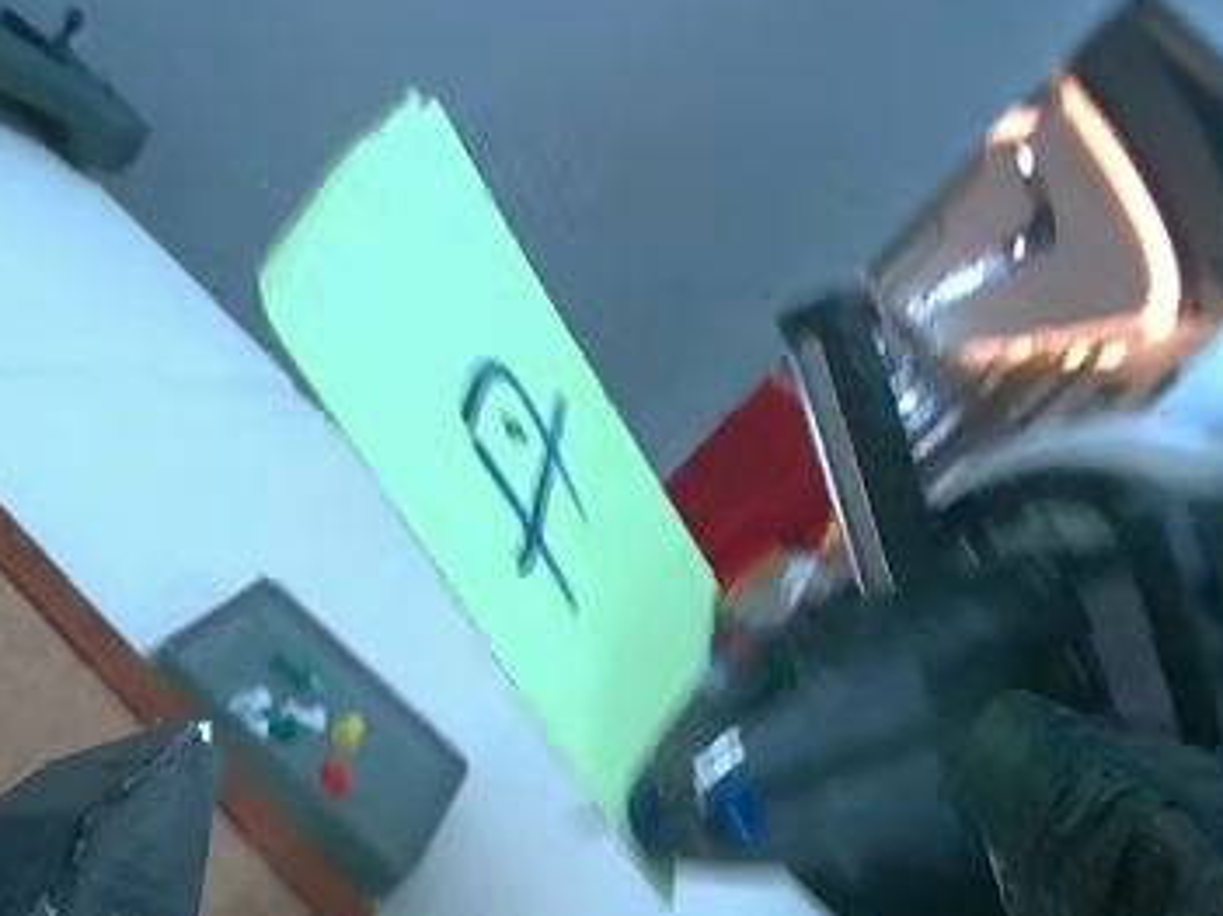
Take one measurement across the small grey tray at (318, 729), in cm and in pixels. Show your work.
True span ≈ 8.8 cm
Opposite edges: (206, 617), (430, 841)
Span in the image = √((430 − 206)² + (841 − 617)²) = 317 px
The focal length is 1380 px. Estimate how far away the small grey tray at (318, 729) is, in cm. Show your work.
Depth = focal length × true span ÷ span in the image = 1380 × 8.8 ÷ 317 = 38.3 cm
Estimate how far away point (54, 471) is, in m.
0.41
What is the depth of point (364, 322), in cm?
13.5
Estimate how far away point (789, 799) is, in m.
0.14
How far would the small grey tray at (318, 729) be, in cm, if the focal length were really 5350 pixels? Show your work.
Depth = focal length × true span ÷ span in the image = 5350 × 8.8 ÷ 317 = 148.5 cm
